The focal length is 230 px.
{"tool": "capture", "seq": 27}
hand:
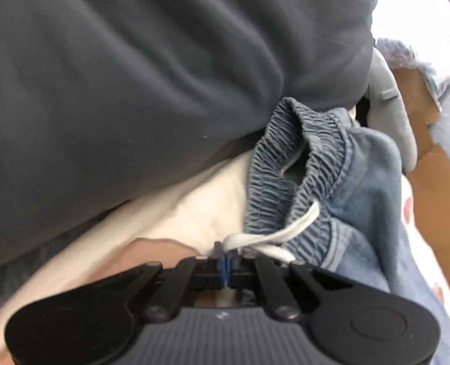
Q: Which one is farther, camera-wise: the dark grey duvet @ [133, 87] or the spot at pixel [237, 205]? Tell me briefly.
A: The spot at pixel [237, 205], by depth.
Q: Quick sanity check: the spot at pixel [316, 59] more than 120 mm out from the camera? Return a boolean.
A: True
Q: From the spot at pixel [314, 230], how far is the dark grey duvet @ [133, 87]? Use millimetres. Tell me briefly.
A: That's roughly 147 mm.
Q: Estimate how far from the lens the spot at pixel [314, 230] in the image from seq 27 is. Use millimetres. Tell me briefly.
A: 151 mm or so.
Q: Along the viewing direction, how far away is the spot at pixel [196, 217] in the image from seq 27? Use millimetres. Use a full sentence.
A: The spot at pixel [196, 217] in the image from seq 27 sits about 172 mm away.
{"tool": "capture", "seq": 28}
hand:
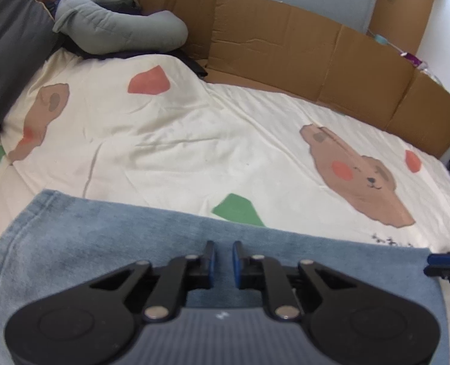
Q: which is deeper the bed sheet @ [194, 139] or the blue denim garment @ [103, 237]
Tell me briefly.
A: The bed sheet is farther.
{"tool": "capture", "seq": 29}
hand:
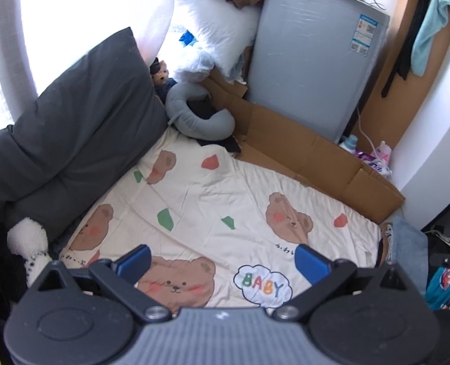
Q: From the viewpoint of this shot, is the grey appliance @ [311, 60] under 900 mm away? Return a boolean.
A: True
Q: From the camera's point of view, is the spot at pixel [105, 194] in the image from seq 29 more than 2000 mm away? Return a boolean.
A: False
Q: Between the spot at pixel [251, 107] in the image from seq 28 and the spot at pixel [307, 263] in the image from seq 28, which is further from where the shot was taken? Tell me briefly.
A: The spot at pixel [251, 107] in the image from seq 28.
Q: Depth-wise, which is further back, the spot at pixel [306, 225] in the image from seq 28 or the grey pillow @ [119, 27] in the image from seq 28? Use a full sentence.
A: The grey pillow @ [119, 27] in the image from seq 28 is further.
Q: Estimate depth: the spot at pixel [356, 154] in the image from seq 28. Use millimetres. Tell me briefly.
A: About 340 mm.
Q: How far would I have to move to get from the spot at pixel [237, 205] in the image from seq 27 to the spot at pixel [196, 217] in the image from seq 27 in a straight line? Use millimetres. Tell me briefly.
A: I'd say 42 mm.
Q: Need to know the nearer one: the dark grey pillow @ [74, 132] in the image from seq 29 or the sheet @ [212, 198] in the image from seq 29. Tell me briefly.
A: The dark grey pillow is in front.
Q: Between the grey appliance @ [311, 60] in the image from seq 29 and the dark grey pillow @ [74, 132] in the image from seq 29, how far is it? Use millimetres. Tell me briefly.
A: Approximately 836 mm.
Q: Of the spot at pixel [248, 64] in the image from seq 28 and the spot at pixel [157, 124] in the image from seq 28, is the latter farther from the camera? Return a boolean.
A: False
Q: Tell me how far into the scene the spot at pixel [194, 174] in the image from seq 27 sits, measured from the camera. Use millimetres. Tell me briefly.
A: 192 mm or so.
